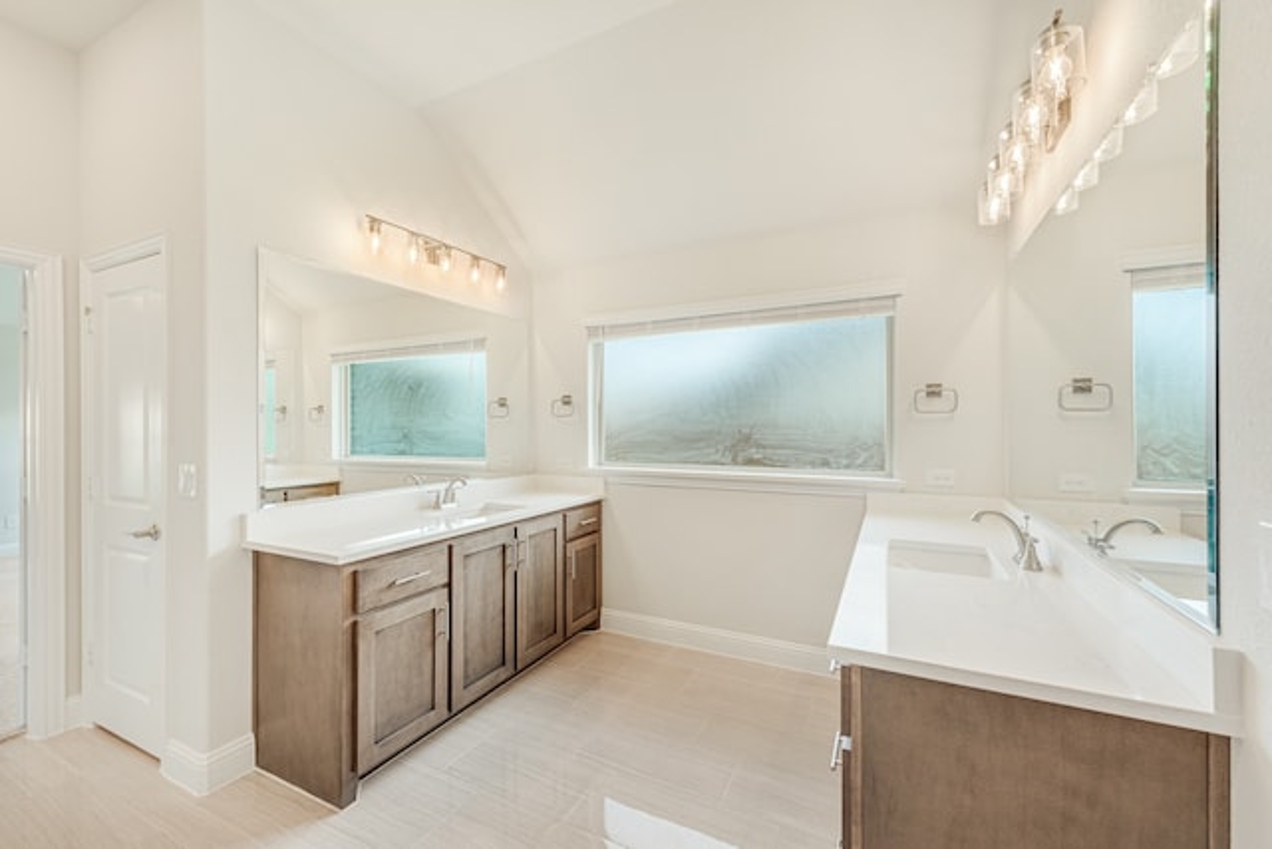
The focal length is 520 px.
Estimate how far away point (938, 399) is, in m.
2.642
